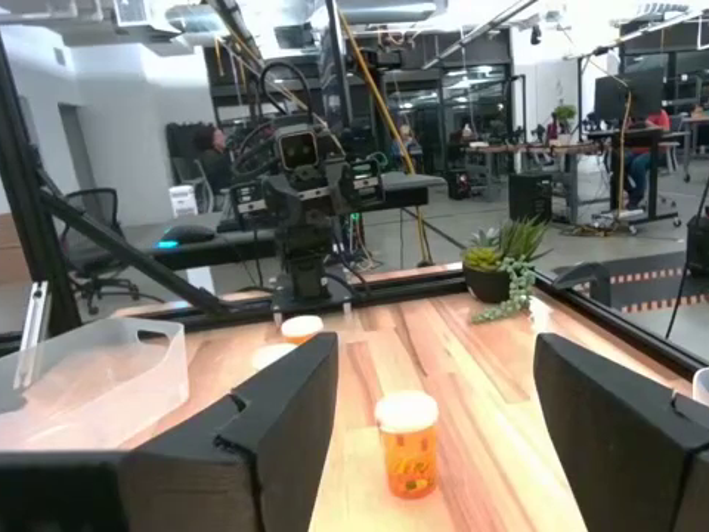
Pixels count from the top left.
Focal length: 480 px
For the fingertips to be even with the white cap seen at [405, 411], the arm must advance 8 inches.
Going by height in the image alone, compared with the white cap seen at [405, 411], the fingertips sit higher.
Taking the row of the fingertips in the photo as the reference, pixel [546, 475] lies below it.
